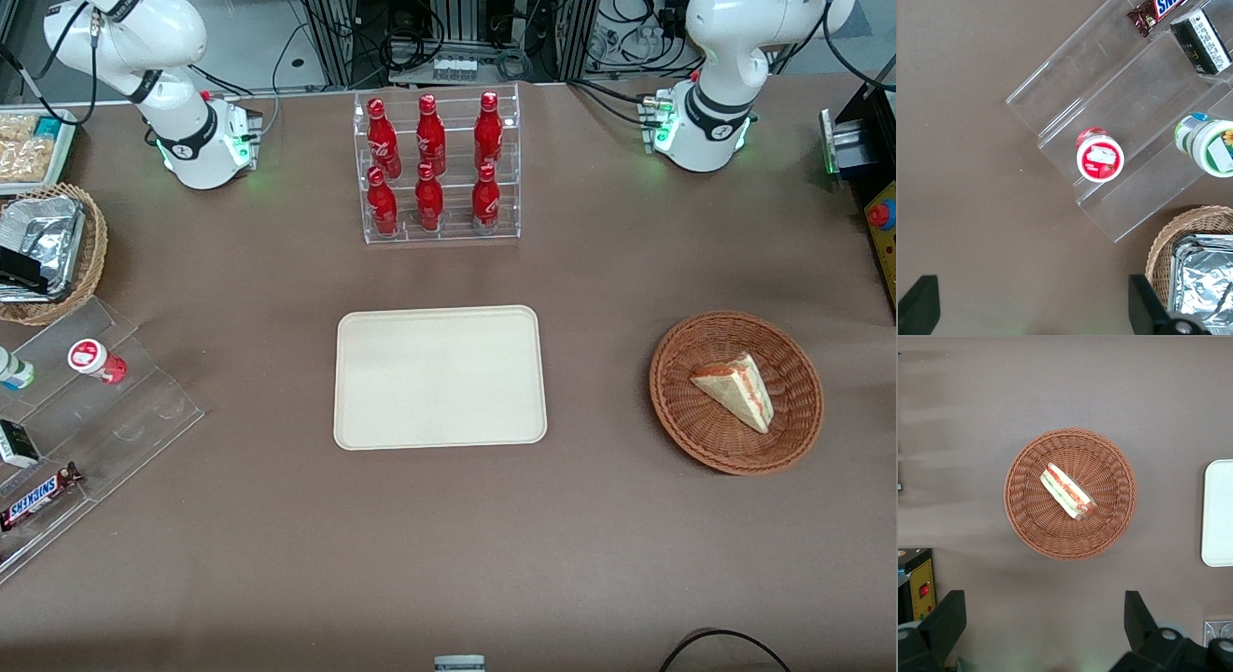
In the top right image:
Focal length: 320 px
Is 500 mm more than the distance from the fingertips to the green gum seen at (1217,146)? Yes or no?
yes

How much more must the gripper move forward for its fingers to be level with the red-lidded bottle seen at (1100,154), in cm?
22.6

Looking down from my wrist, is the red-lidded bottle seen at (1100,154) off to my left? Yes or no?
no

